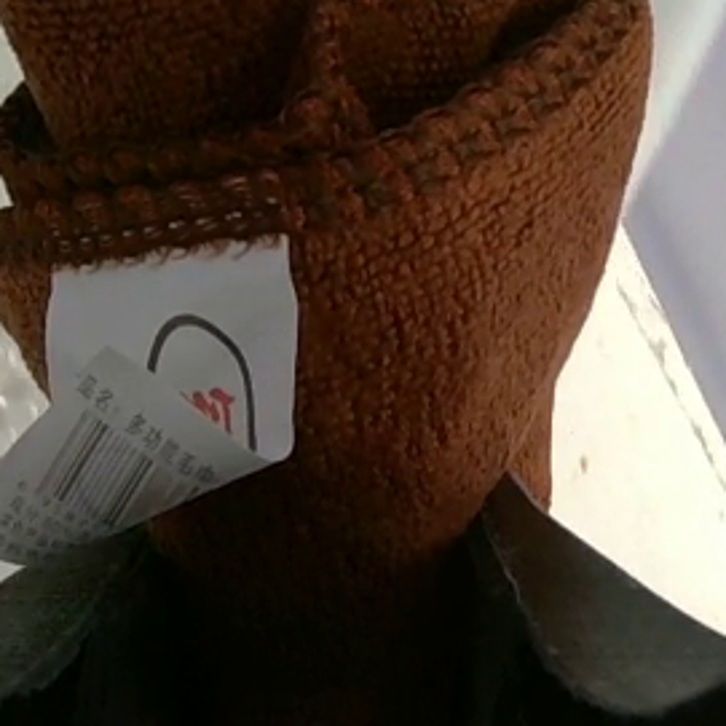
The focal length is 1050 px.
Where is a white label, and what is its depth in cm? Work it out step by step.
Location: (204, 320)
Edges: (46, 350), (296, 350)
Apparent span = 296 - 46 = 250 px
True span ≈ 2.2 cm
Distance = focal length · true span / apparent span = 1050 · 2.2 / 250 = 9.2 cm
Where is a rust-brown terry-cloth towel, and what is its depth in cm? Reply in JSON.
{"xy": [322, 4], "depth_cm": 8.9}
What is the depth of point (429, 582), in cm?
10.6
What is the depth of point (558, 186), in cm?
9.8
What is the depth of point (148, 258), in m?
0.087
